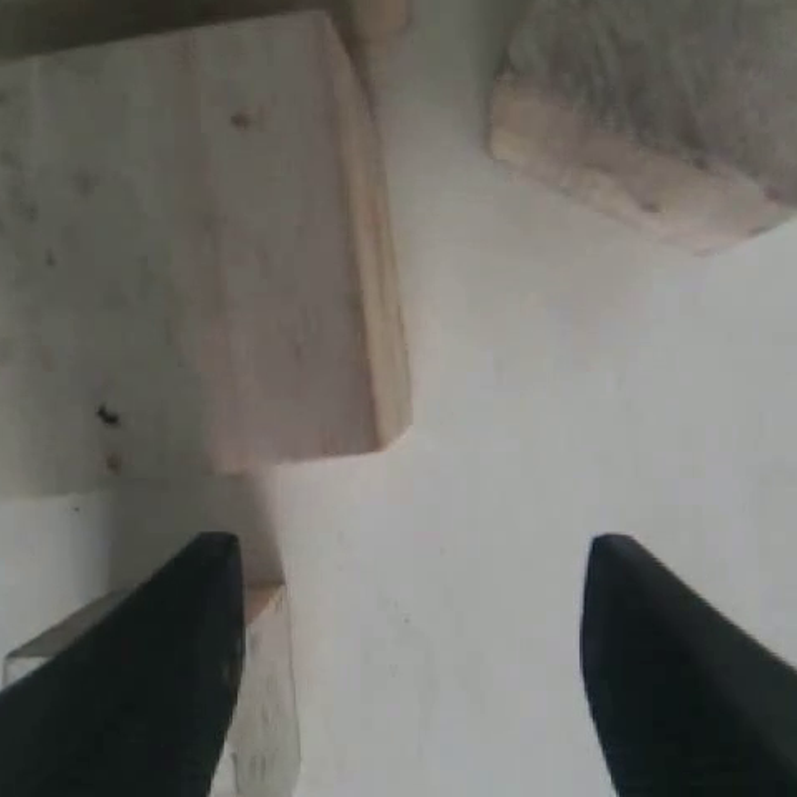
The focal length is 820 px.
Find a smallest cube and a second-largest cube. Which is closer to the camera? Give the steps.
Smallest cube: pixel (266, 699), depth ≈ 14.5 cm
Second-largest cube: pixel (150, 249), depth ≈ 10.8 cm
Comparison: 10.8 < 14.5
Answer: second-largest cube
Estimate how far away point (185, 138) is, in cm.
10.8
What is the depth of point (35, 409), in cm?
11.0
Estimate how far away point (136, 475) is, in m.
0.111
